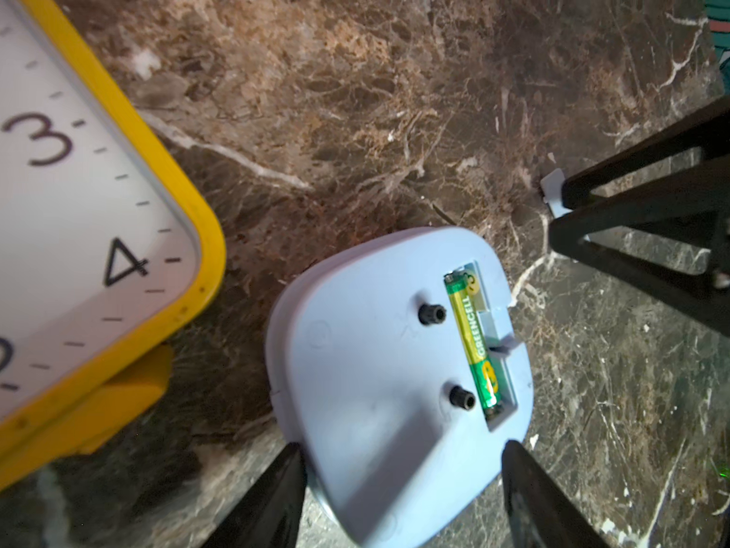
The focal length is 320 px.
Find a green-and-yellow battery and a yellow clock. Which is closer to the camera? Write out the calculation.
Green-and-yellow battery: at (454, 280), depth ≈ 11.7 cm
Yellow clock: at (90, 244), depth ≈ 7.4 cm
Comparison: 7.4 < 11.7
Closer: yellow clock
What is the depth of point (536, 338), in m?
0.19
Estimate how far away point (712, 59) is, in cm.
36.9
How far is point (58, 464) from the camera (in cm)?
9.0
